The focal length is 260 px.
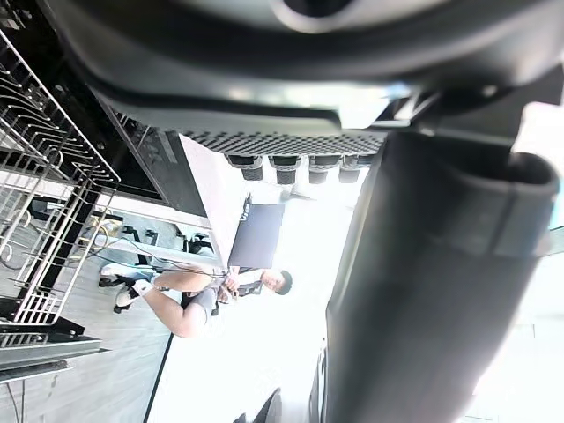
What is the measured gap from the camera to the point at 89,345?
0.48 metres

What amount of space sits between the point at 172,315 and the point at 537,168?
171.1cm

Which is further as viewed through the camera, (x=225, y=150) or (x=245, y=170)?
(x=245, y=170)

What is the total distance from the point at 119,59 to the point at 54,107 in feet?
1.76

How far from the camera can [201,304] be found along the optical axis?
162.0 centimetres

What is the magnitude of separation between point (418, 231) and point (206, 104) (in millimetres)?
48

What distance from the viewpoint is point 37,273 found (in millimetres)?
488

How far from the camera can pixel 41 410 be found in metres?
1.30

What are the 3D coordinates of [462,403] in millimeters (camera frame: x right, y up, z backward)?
(40, -43, -62)

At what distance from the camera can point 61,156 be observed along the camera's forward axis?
1.666 feet

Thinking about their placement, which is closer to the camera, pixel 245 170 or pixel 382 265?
pixel 382 265

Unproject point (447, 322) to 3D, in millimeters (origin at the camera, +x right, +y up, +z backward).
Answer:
(32, -20, -55)

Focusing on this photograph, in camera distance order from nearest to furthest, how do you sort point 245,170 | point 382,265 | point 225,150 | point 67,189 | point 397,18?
point 397,18 < point 382,265 < point 225,150 < point 245,170 < point 67,189

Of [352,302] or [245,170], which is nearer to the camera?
[352,302]

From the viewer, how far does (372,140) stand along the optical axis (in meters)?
0.07

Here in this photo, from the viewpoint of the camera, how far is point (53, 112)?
0.42m

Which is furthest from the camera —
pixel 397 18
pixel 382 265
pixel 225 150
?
pixel 225 150

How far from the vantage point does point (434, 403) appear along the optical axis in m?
0.06

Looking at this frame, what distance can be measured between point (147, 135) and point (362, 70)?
441 millimetres

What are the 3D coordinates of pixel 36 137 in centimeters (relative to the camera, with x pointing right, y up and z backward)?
(-46.3, 15.7, -45.9)

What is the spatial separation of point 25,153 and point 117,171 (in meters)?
0.15

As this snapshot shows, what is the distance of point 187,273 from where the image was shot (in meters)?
1.48
